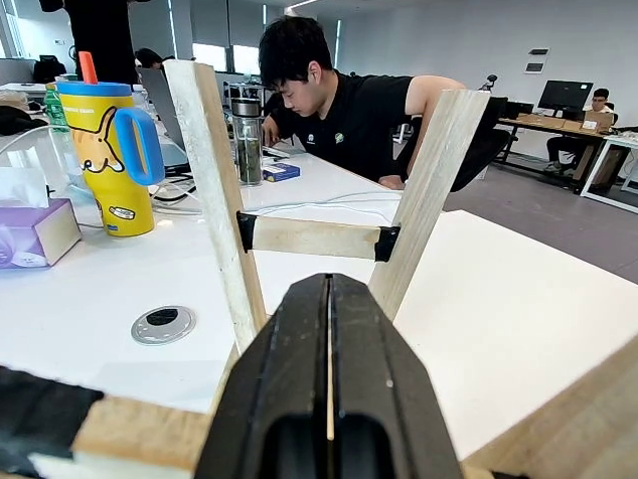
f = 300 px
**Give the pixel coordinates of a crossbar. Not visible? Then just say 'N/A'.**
(x=314, y=236)

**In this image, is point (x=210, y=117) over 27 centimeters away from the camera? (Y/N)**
N

